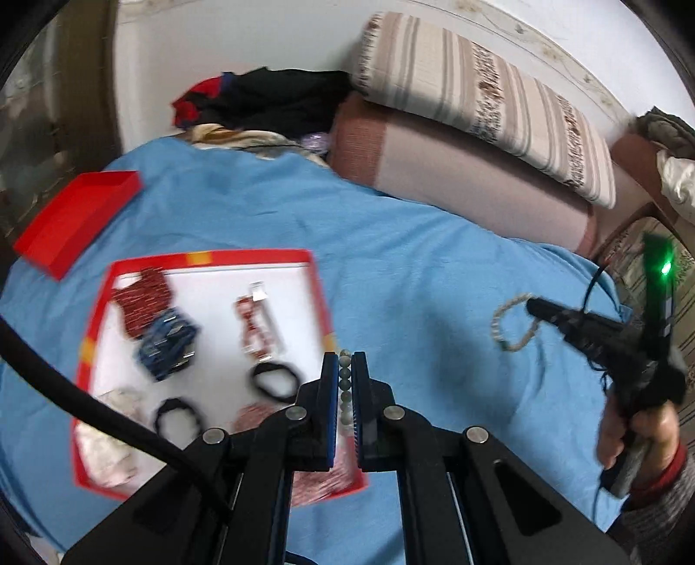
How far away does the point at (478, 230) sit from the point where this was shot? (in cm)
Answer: About 51.1 centimeters.
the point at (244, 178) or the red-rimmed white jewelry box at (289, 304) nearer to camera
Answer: The red-rimmed white jewelry box at (289, 304).
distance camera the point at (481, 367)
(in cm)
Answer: About 29.3 centimeters.
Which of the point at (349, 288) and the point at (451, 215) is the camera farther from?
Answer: The point at (451, 215).
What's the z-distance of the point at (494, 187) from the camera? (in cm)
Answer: About 49.3 centimeters.
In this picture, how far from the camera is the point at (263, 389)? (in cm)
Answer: About 21.9 centimeters.
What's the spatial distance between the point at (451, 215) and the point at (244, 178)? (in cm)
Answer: About 41.7 centimeters.
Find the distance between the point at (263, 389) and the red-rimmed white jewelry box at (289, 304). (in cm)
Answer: About 10.2 centimeters.
